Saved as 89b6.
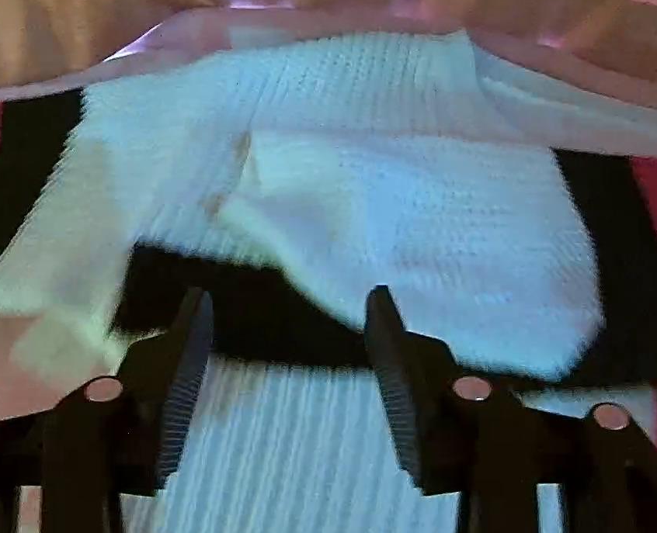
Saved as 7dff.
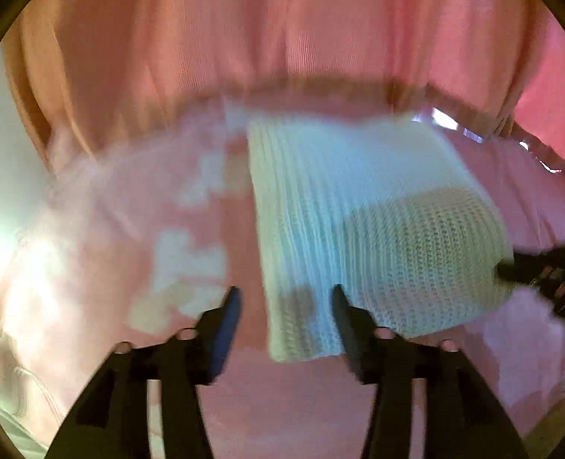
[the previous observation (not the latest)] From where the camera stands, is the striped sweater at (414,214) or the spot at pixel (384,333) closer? Looks like the spot at pixel (384,333).
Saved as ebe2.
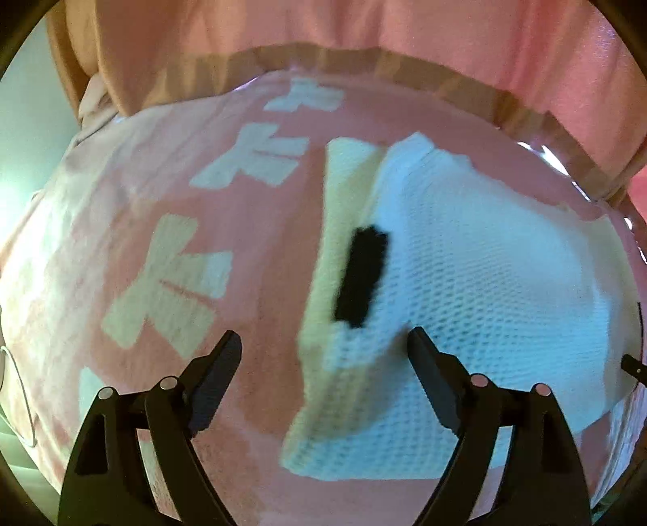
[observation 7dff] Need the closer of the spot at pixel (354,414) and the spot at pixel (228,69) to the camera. The spot at pixel (354,414) is nearer.
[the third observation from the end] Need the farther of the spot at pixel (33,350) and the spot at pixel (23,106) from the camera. That would be the spot at pixel (23,106).
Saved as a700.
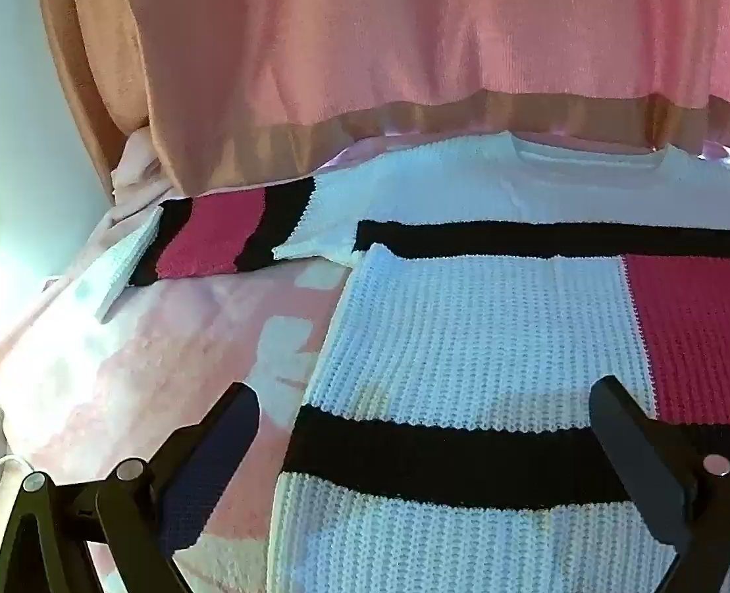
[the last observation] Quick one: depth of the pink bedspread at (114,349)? That's 0.311 meters.
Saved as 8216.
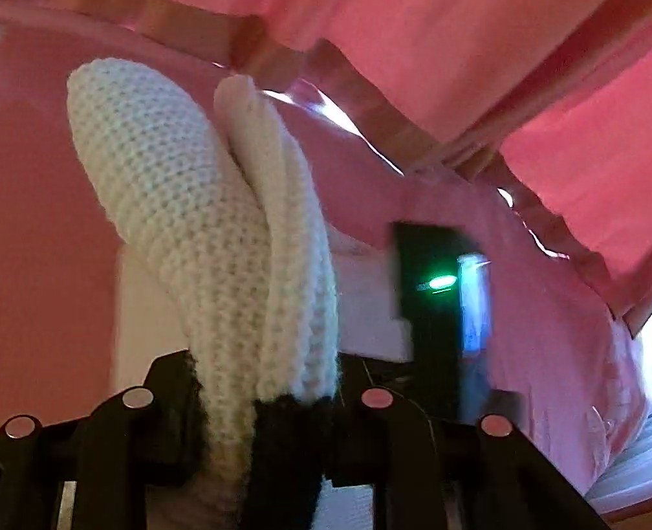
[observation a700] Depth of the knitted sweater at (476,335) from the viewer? I'd say 0.252 meters.
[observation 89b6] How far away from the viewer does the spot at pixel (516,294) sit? Maybe 0.202 meters.
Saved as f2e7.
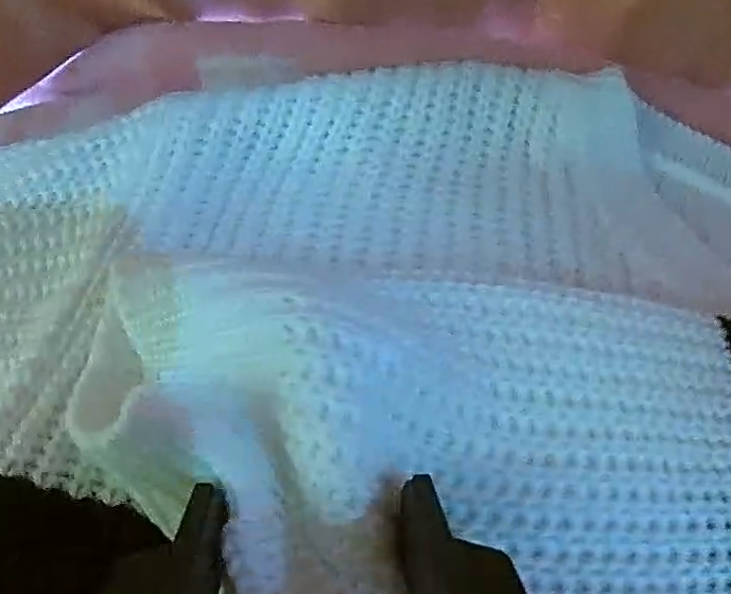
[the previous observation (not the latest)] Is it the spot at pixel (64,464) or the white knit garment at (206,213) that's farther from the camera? The farther one is the white knit garment at (206,213).
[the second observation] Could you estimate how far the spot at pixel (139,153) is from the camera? Around 0.324 meters.
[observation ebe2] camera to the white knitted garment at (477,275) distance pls Maybe 0.129 meters.
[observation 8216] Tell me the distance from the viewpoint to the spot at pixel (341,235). About 0.381 meters.
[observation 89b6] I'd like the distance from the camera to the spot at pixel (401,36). Roughly 0.266 meters from the viewpoint.
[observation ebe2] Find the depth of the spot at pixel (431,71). About 0.246 meters.
